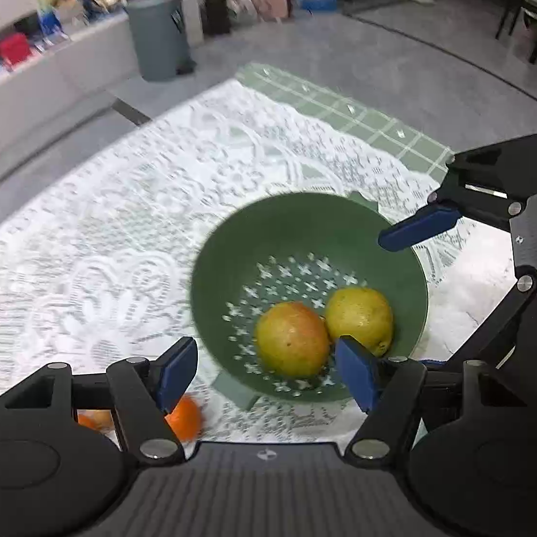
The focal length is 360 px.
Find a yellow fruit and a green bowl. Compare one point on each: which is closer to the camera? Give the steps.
Yellow fruit: at (292, 339), depth ≈ 27.7 cm
Green bowl: at (297, 246), depth ≈ 37.8 cm
Compare the depths: 27.7 < 37.8
Answer: yellow fruit
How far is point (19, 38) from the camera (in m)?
1.10
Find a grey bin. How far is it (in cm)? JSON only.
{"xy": [157, 27], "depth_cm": 125.9}
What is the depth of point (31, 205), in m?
0.47
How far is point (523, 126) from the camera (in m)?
1.27
